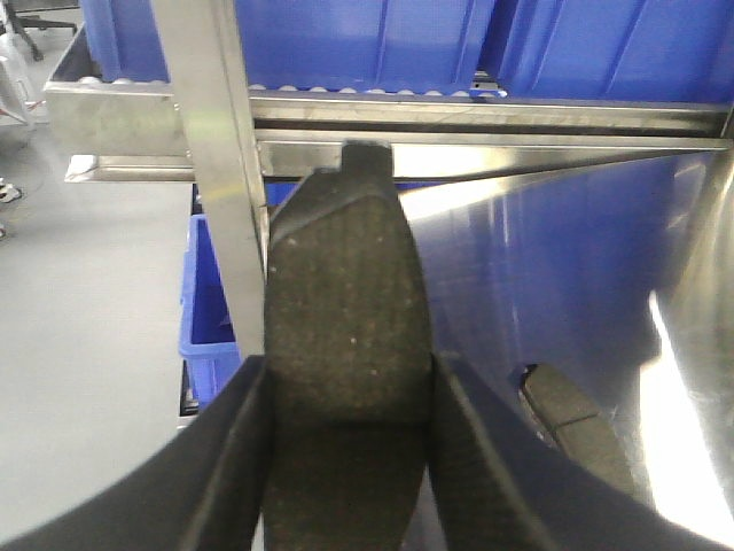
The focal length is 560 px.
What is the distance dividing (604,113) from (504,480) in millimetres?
676

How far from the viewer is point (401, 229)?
0.107 metres

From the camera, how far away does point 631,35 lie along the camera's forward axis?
25.62 inches

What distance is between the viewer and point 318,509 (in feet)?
0.386

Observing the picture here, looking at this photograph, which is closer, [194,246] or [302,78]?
[302,78]

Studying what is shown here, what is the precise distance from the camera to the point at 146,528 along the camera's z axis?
0.062m

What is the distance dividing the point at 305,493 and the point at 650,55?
72.2cm

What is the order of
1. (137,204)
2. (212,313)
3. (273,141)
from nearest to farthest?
(273,141) < (212,313) < (137,204)

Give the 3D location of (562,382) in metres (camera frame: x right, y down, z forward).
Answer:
(0.144, 0.091, 0.394)

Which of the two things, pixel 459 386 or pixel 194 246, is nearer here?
pixel 459 386

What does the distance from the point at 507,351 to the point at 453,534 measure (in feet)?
1.137

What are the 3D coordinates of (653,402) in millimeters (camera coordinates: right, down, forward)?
(204, 102, 389)

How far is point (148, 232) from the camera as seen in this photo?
197.9 cm

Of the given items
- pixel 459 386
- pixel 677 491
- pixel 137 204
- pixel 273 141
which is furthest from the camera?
pixel 137 204

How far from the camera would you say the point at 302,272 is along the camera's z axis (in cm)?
10.7

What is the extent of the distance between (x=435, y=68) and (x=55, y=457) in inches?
46.72

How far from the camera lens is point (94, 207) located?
2119 mm

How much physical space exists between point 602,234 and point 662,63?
0.288m

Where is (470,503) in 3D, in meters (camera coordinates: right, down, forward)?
(0.017, 0.037, 0.085)

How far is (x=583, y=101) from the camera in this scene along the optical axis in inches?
26.16

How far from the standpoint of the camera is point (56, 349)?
1545mm

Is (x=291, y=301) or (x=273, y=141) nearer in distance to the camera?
(x=291, y=301)

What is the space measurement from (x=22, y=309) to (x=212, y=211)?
139.5 centimetres
